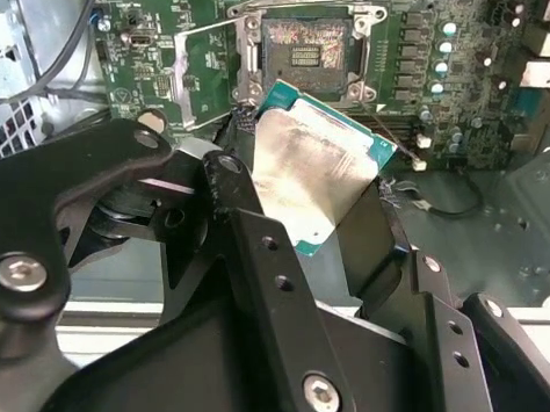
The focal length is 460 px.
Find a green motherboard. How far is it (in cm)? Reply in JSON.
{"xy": [397, 21], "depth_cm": 29.8}
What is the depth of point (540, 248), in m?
0.266
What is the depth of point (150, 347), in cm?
6.5
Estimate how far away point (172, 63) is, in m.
0.319
